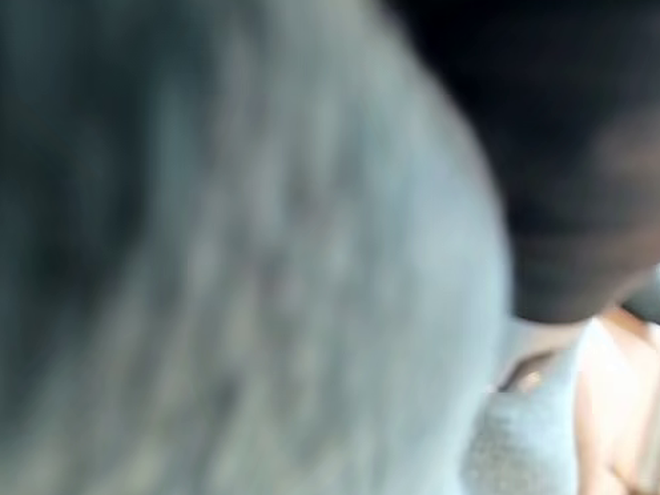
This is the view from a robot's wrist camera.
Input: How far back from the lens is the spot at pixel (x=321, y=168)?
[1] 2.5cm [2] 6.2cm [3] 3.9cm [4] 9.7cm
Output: 2
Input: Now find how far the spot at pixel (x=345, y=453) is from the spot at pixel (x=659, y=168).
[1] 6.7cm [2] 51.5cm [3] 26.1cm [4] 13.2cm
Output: 1
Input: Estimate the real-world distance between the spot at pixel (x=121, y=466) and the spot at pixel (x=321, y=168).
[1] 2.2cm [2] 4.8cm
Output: 2
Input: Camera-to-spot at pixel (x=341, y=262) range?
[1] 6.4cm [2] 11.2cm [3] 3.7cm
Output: 1
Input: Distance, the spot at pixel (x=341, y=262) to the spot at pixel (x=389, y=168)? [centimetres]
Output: 1.7cm
